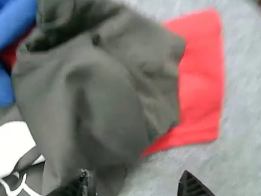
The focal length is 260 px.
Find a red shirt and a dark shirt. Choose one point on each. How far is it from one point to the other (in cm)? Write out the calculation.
Red shirt: pixel (199, 86), depth ≈ 22.4 cm
Dark shirt: pixel (96, 91), depth ≈ 14.7 cm
Offset across the image ≈ 8.6 cm
Depth offset = 22.4 − 14.7 = 7.7 cm
Total distance = √(offset across the image² + depth offset²) = √(8.6² + 7.7²) = 11.5 cm
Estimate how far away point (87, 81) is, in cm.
14.4
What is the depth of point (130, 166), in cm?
23.8
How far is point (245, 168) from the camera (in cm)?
25.5
